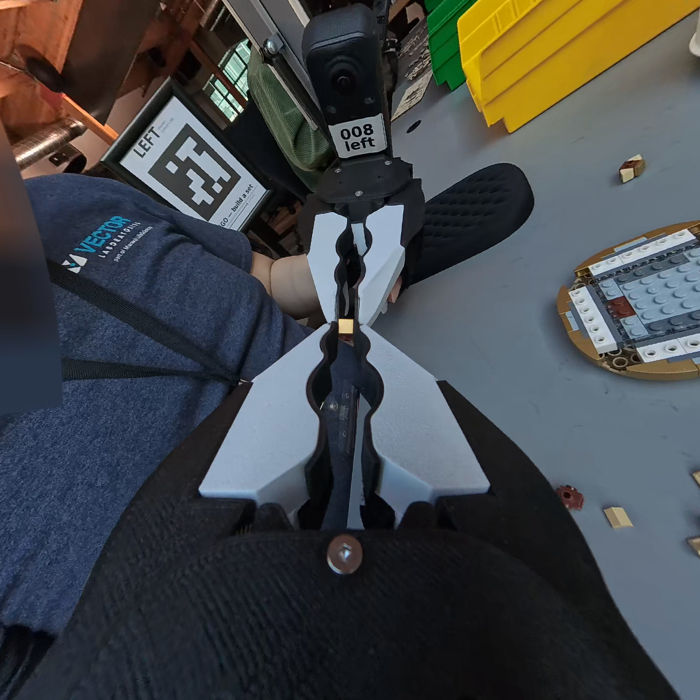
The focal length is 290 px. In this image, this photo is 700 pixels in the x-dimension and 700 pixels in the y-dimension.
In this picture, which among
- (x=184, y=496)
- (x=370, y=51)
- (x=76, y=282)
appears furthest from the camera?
(x=76, y=282)

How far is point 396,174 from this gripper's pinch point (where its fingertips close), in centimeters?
13.7

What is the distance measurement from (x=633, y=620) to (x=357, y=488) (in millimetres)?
171

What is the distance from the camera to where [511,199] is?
0.287 m

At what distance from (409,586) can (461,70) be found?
2.658 ft

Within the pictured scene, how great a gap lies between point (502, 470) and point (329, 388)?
63mm

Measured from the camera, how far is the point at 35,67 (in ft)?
12.024

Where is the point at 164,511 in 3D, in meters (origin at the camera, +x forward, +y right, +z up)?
(0.060, -0.038, -0.033)

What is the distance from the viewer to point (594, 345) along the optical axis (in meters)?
0.176

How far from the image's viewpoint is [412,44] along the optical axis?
1.116 metres

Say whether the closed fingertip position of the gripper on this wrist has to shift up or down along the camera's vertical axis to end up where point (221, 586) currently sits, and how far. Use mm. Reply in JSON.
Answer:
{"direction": "down", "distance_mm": 51}

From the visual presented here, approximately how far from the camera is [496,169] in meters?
0.326

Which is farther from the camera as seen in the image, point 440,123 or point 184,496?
point 440,123

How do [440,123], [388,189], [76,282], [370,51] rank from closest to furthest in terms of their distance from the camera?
[370,51], [388,189], [76,282], [440,123]

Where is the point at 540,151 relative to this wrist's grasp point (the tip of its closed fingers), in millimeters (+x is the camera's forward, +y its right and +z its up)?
(171, 212, 207)

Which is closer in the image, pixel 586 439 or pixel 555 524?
pixel 555 524

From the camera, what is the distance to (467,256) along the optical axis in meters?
0.308

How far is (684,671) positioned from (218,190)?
0.962 metres

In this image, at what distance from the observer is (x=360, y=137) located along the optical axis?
0.218 metres

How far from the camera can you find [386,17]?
0.969m

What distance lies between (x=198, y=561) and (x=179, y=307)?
0.867 feet

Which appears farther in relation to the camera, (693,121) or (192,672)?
(693,121)

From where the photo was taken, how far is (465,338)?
0.260 meters

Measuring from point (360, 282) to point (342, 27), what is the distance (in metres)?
0.136

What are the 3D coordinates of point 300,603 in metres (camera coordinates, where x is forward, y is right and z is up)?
(0.045, -0.007, -0.039)

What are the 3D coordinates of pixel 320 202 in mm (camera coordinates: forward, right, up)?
(224, -23, 113)

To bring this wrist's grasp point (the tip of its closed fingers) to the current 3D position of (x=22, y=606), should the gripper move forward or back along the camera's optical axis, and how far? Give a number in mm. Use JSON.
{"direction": "forward", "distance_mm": 25}
